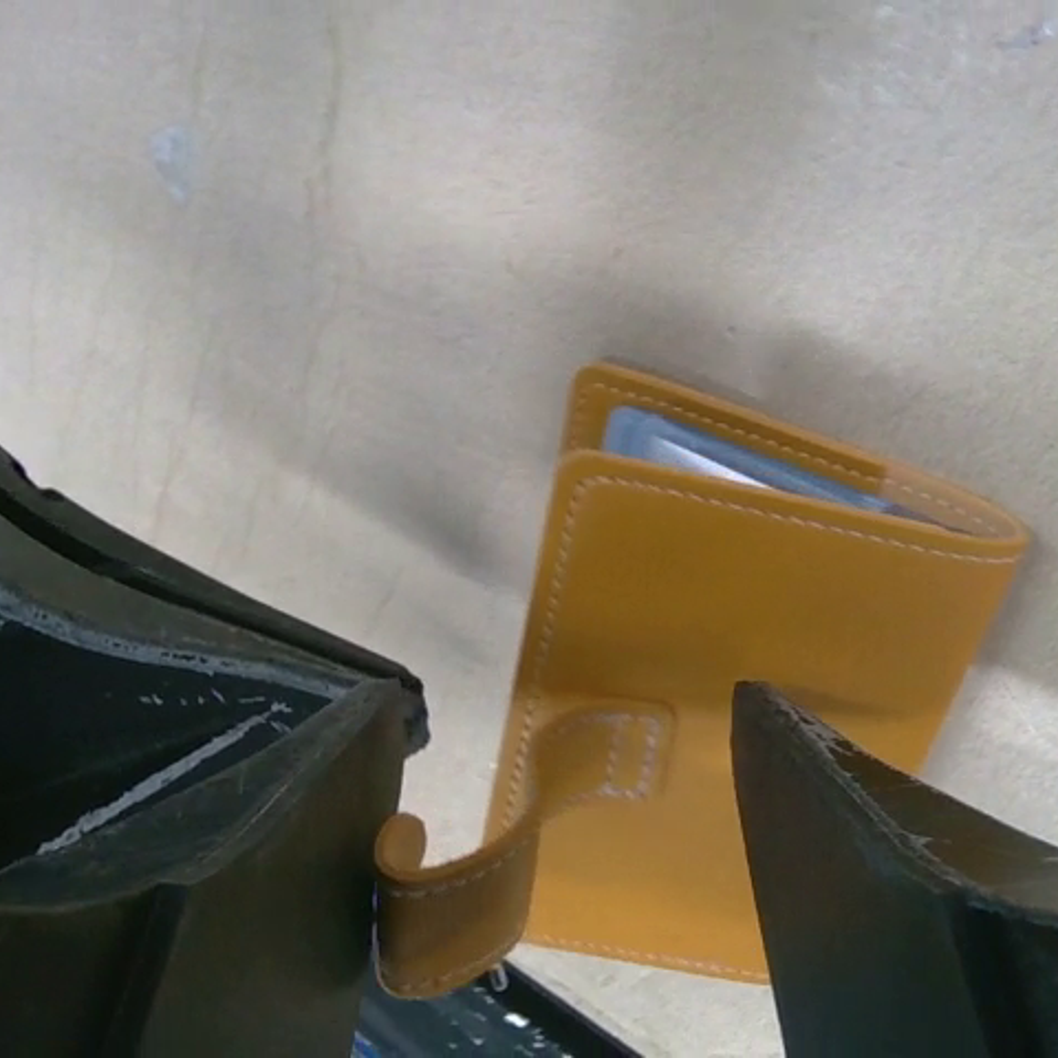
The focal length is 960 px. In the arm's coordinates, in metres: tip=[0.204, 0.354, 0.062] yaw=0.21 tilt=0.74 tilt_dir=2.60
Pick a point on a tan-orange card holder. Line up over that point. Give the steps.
Tan-orange card holder: at (717, 583)
Spot straight below the gripper: (572, 705)
Gap right in the picture ≈ 0.019 m
Gap up in the picture ≈ 0.021 m
Picture right, in the arm's axes = (cos(yaw), sin(yaw)) = (cos(0.21), sin(0.21)) = (0.978, 0.208)
Picture up, in the arm's axes = (-sin(yaw), cos(yaw)) = (-0.208, 0.978)
Move = gap right × picture right + gap up × picture up = 0.019 × (0.978, 0.208) + 0.021 × (-0.208, 0.978) = (0.014, 0.024) m
New position = tip + move = (0.204, 0.354) + (0.014, 0.024) = (0.218, 0.378) m
Distance to move = √(0.014² + 0.024²) = 0.028 m
Lined up to begin with (within 0.02 m)? 0.028 ≥ 0.02, so no
